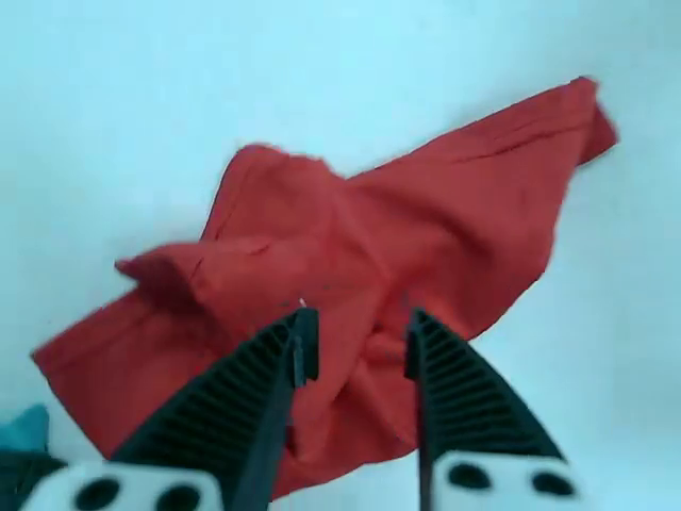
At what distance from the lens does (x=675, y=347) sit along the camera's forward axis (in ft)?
0.757

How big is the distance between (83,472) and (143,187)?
7.77 inches

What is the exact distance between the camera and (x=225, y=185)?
0.788ft

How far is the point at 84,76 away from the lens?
244mm

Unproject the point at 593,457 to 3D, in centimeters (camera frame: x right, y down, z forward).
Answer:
(12.9, 10.2, 24.5)

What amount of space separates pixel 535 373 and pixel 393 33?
0.178 metres

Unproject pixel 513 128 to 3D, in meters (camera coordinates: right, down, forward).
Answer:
(0.078, -0.057, 0.217)

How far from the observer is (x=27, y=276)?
265 millimetres

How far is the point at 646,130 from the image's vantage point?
216 mm

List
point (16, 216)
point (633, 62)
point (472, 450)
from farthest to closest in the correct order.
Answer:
point (16, 216) > point (633, 62) > point (472, 450)

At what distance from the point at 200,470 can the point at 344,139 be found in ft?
0.589

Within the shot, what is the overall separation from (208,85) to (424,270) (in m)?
0.138

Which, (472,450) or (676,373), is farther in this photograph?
(676,373)

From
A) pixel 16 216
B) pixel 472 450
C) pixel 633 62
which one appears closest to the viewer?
pixel 472 450

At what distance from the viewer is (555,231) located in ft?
0.746

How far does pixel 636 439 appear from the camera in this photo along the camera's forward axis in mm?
241

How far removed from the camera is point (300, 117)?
23.3 cm

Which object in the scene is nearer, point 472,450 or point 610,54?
point 472,450

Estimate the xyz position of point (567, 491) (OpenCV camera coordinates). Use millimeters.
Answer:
(35, 36, 74)

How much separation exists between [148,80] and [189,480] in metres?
0.218

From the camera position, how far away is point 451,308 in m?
0.233

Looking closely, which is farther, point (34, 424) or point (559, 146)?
point (34, 424)

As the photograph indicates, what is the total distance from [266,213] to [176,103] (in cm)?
7.2
